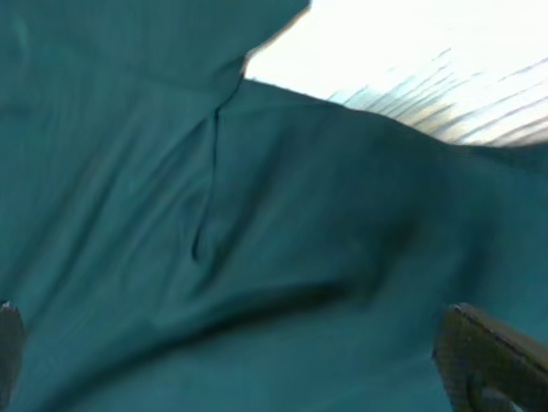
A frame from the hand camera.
How far would my fingertips travel in a straight line to get to the fabric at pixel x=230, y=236 in inches? Return JSON.

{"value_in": 6.5}

